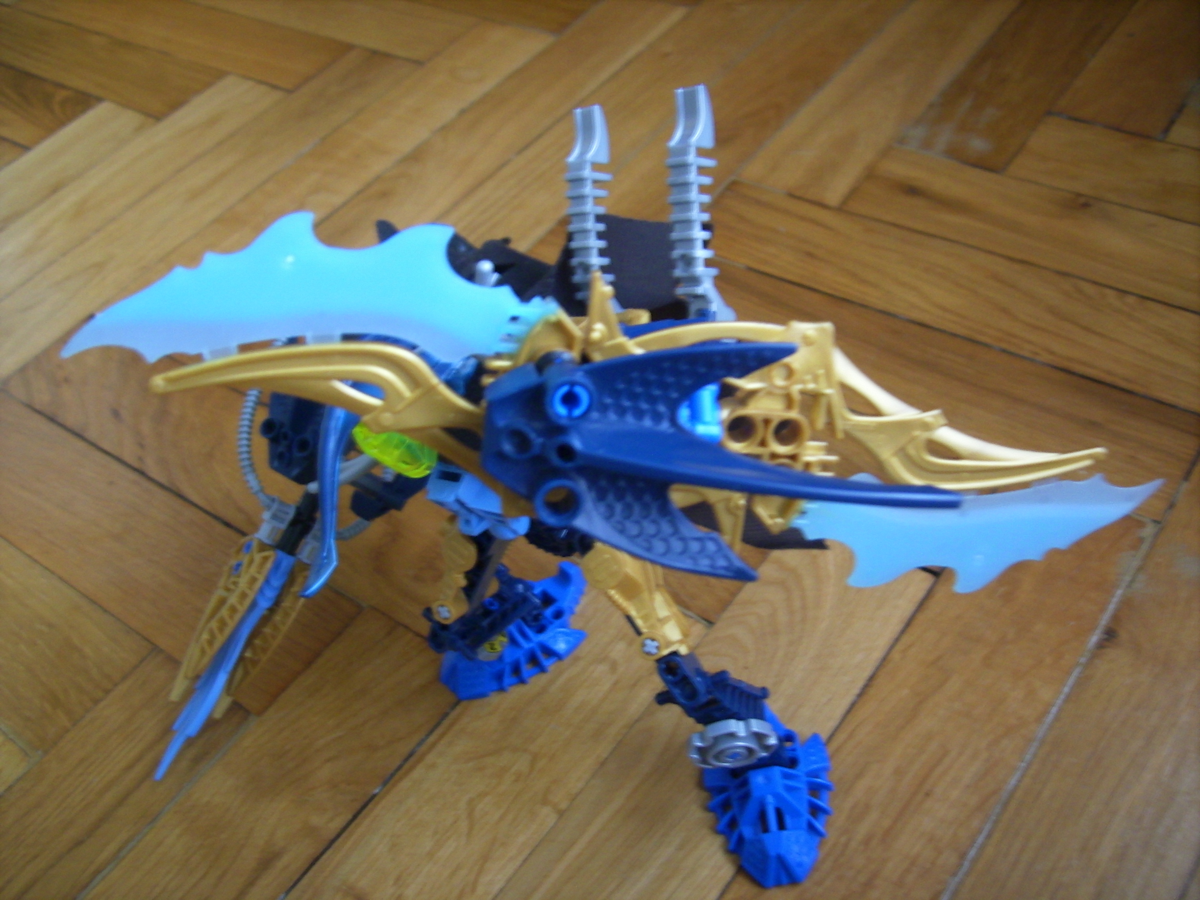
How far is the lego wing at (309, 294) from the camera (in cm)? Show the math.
Opposite edges: (101, 312), (556, 309)
True size ~ 7.1 cm
Size in the image = sqrt((556 - 101)**2 + (312 - 309)**2) = 455 px
Focal length ~ 1110 px
Depth = focal length * true size / size in the image = 1110 * 7.1 / 455 = 17.3 cm
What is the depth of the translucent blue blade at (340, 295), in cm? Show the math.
Opposite edges: (107, 308), (557, 308)
True size ~ 7.0 cm
Size in the image = 557 - 107 = 450 px
Depth = focal length * true size / size in the image = 1110 * 7.0 / 450 = 17.3 cm
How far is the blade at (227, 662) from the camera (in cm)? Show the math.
Opposite edges: (286, 553), (156, 780)
True size ~ 8.1 cm
Size in the image = sqrt((286 - 156)**2 + (780 - 553)**2) = 262 px
Depth = focal length * true size / size in the image = 1110 * 8.1 / 262 = 34.3 cm
